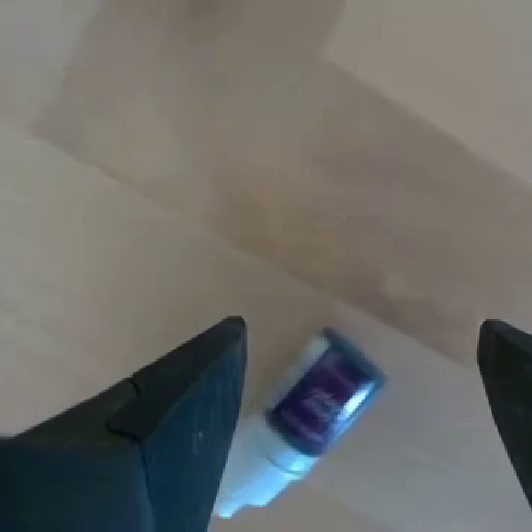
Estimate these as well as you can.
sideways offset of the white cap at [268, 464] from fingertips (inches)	left: 1
